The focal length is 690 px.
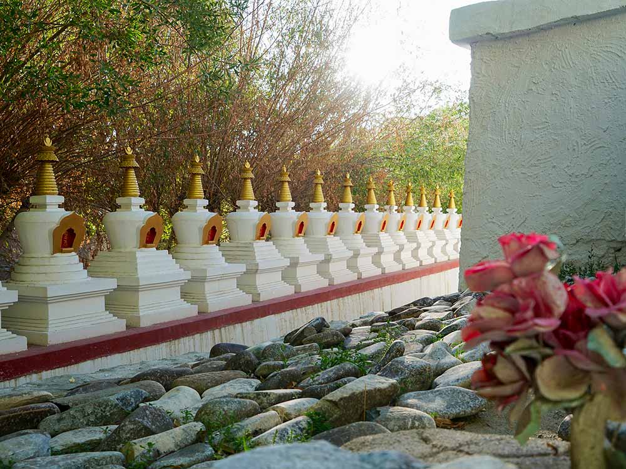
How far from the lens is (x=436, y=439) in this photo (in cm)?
168

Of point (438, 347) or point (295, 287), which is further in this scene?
point (295, 287)

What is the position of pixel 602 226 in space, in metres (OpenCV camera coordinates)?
(2.40, -0.07, 5.70)

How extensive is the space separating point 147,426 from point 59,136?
16.4 feet

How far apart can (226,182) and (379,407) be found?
7183 millimetres

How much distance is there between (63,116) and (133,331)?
3116 mm

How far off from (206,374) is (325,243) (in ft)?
14.7

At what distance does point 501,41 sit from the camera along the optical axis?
623cm

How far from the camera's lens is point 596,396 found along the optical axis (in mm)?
1328

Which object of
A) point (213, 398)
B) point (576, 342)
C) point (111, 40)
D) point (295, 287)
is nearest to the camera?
point (576, 342)

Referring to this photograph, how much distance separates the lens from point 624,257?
219 inches

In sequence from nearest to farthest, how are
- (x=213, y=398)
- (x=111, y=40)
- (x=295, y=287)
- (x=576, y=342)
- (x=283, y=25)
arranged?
1. (x=576, y=342)
2. (x=213, y=398)
3. (x=111, y=40)
4. (x=295, y=287)
5. (x=283, y=25)

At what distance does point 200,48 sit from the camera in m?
5.42

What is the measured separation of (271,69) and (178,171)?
1.88m

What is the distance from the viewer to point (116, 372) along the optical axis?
462 centimetres

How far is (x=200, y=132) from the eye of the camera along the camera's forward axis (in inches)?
332

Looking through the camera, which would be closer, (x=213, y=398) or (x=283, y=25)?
(x=213, y=398)

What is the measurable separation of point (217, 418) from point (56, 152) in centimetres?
532

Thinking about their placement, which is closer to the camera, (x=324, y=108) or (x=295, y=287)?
(x=295, y=287)

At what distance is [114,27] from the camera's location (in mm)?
5941

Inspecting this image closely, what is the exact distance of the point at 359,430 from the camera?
2.21 m

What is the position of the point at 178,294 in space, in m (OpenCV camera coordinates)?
(-1.11, 0.50, 5.68)

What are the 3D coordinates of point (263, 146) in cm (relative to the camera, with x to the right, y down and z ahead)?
(-69, -121, 946)
